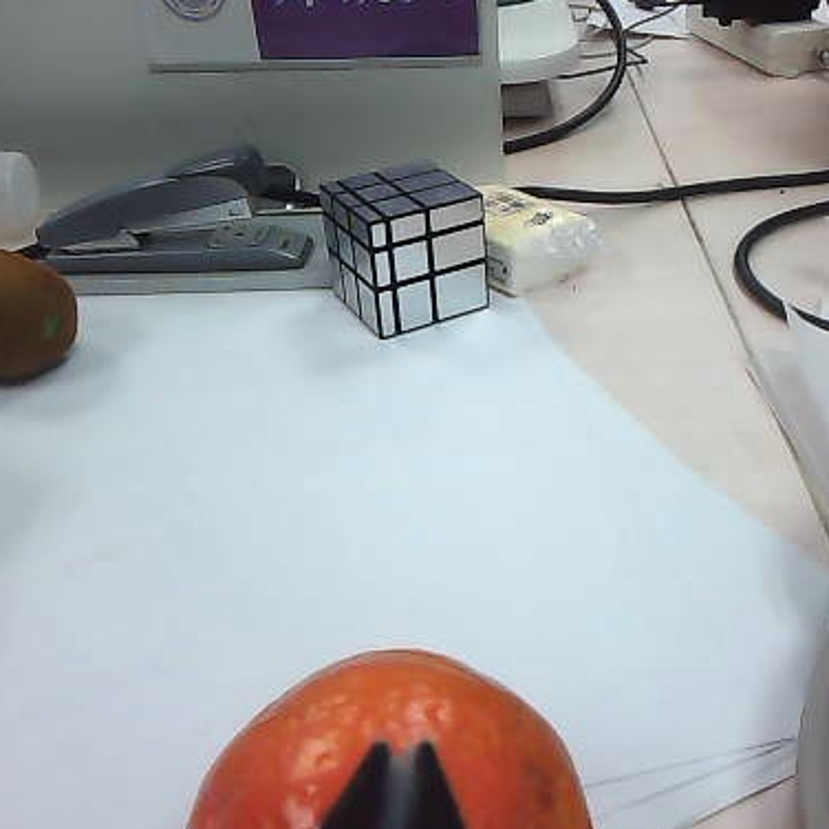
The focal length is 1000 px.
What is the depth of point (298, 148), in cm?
57.9
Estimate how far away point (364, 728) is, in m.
0.182
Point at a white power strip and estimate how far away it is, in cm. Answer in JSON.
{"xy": [786, 49], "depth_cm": 77.5}
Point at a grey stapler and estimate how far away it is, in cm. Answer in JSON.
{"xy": [184, 230], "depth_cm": 51.8}
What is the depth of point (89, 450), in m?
0.390
